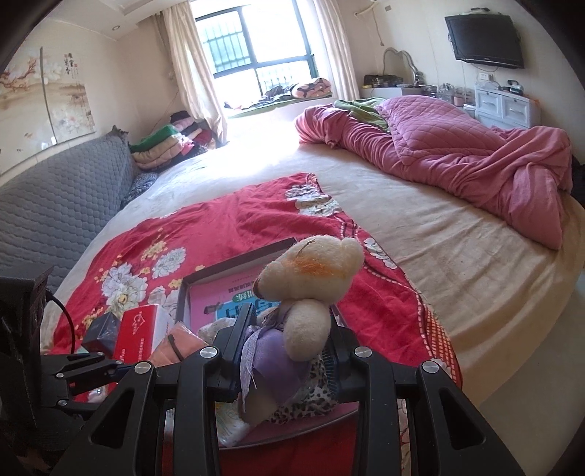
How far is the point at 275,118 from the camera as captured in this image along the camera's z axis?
2.567 metres

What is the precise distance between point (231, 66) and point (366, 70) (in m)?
2.014

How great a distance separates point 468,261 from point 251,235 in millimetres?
441

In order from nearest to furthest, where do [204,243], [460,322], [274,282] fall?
1. [274,282]
2. [460,322]
3. [204,243]

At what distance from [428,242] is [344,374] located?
1.215 feet

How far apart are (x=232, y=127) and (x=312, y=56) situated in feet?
6.259

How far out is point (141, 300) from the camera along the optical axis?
407mm

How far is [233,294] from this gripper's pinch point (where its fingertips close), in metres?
0.258

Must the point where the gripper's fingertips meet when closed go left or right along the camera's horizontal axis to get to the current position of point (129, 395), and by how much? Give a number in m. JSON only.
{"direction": "left", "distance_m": 0.054}

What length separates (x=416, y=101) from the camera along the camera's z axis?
69.6cm

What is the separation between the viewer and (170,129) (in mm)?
1575

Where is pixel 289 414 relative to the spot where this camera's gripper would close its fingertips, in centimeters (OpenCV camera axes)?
(0.0, 12.9, 5.6)

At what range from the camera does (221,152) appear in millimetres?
1467

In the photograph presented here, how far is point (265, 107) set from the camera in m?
2.501

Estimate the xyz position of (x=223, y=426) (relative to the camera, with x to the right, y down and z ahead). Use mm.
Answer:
(-69, 185, 178)

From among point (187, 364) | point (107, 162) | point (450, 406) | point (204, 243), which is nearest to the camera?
point (450, 406)

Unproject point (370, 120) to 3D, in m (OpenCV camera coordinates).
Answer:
(0.354, -0.559, 0.809)

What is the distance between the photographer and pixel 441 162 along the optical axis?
1.473 ft

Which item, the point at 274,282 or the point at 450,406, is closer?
the point at 450,406

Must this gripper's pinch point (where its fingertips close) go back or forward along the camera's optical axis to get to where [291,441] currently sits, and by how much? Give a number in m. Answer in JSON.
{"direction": "forward", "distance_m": 0.044}

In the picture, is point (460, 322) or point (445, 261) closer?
point (460, 322)

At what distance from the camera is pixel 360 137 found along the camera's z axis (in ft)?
2.381

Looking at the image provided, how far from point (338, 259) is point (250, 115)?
301.6 centimetres

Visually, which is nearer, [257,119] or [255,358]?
[255,358]

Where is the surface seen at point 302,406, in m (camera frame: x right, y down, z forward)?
(0.014, 0.155, 0.187)

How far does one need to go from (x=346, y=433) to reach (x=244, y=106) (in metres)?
3.466

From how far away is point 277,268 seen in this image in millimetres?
104
